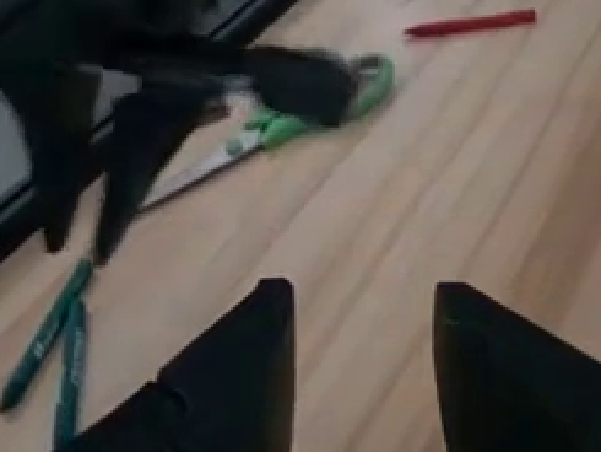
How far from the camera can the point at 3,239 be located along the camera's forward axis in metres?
0.426

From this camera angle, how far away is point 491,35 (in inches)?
20.33

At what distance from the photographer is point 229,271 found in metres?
0.392

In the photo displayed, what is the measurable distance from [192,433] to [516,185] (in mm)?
361

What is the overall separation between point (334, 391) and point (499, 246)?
0.108 metres

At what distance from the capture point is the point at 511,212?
0.389 meters

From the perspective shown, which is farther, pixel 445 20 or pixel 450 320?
pixel 445 20

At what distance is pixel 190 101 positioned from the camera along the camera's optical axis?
27.2cm

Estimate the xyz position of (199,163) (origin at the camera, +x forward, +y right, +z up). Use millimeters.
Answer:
(457, -58, 36)

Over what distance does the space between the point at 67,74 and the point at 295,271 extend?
5.93 inches

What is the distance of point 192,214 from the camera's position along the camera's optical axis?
0.428 meters

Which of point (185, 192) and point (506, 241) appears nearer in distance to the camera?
point (506, 241)

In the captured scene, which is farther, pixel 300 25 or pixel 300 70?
pixel 300 25

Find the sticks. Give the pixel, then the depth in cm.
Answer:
(45, 352), 36.7 cm

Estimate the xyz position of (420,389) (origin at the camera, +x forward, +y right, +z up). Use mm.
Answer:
(322, 48, -65)

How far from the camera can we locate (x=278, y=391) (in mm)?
83

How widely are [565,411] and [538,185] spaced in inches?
13.70

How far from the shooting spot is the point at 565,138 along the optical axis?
1.395 ft
